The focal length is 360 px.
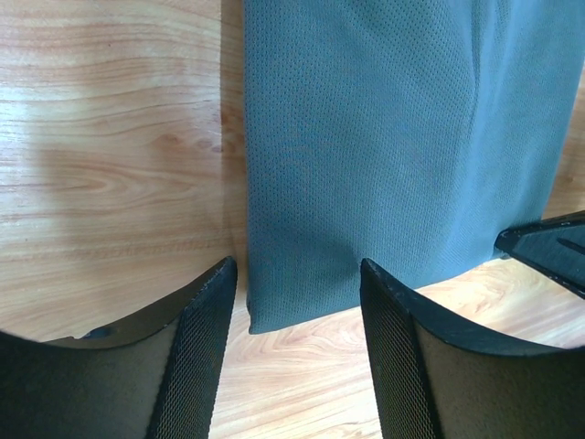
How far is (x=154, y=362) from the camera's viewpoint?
0.223 ft

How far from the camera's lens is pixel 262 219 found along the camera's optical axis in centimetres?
13.7

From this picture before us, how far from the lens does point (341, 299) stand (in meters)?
0.17

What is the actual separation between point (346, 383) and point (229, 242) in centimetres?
13.1

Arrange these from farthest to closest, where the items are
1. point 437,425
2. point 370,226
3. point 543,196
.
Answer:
point 543,196
point 370,226
point 437,425

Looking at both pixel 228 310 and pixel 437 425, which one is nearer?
pixel 437 425

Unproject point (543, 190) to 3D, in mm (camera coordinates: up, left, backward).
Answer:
(21, -161, -233)

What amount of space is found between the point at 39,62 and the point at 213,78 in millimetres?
50

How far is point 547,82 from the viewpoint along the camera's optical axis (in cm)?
19.9

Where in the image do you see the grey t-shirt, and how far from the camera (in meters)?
(366, 146), 0.146 meters

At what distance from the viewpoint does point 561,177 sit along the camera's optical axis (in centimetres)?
26.4

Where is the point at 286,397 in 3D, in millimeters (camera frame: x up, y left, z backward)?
(-98, 7, -198)

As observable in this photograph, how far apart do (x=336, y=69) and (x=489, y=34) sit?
0.08 metres

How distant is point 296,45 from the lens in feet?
0.39

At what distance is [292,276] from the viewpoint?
148 millimetres

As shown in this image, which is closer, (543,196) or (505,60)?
(505,60)

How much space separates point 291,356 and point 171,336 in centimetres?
12.2

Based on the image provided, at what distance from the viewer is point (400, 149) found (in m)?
0.15
